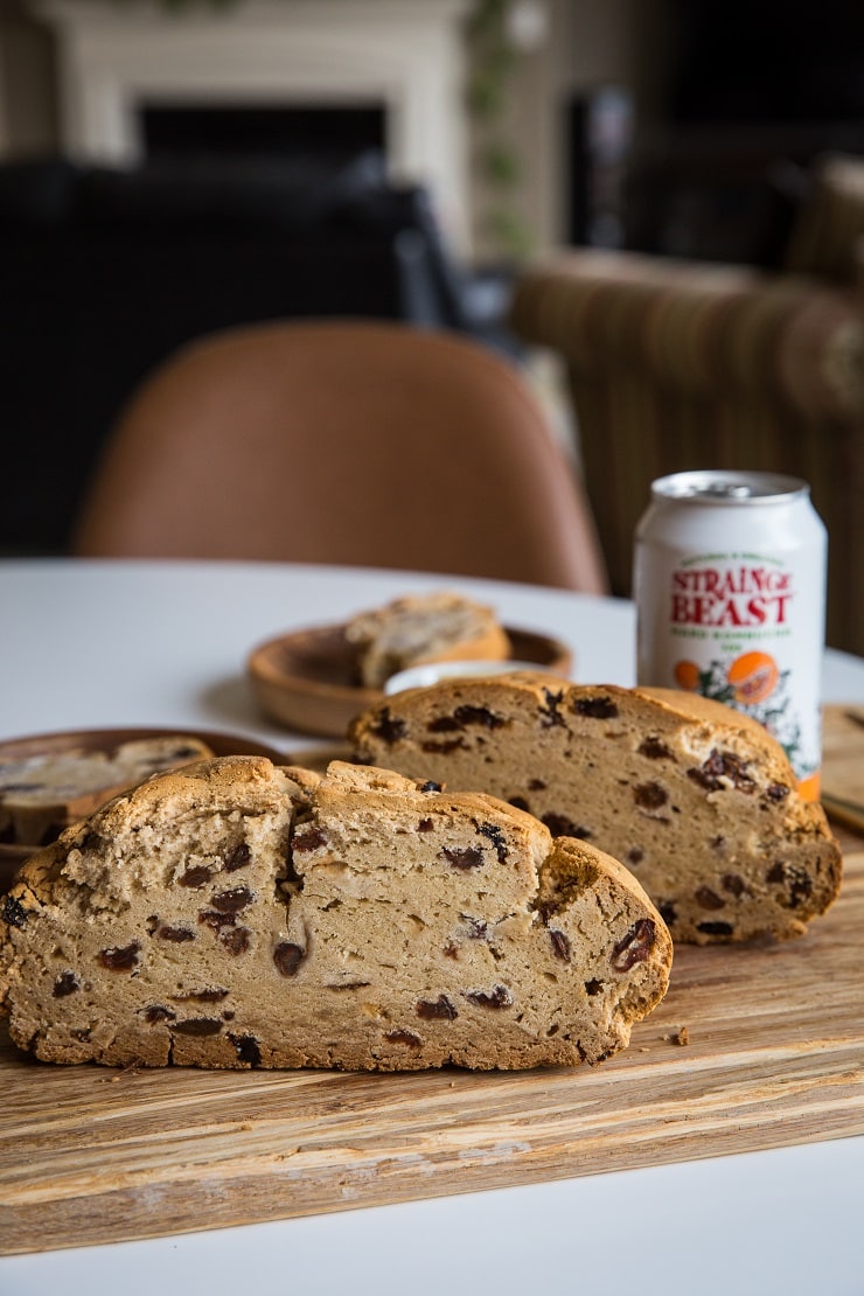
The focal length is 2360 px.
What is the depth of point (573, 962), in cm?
74.8
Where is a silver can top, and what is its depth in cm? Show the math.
Pixel: (730, 487)
Edge pixels: (652, 486), (808, 489)
Apparent span = √((808 − 652)² + (489 − 486)²) = 156 px
True span ≈ 5.7 cm
Distance from the camera = focal length × true span / apparent span = 2360 × 5.7 / 156 = 86.2 cm
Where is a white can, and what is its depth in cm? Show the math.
Pixel: (737, 600)
Edge pixels: (696, 473), (802, 794)
Apparent span = √((802 − 696)² + (794 − 473)²) = 338 px
True span ≈ 12.0 cm
Distance from the camera = focal length × true span / apparent span = 2360 × 12.0 / 338 = 83.8 cm
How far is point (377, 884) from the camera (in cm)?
74.7
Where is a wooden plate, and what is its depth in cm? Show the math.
Pixel: (331, 676)
Edge pixels: (252, 687), (569, 650)
Apparent span = √((569 − 252)² + (687 − 650)²) = 319 px
True span ≈ 13.8 cm
Distance from the camera = focal length × true span / apparent span = 2360 × 13.8 / 319 = 102.1 cm
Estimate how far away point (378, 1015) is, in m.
0.749
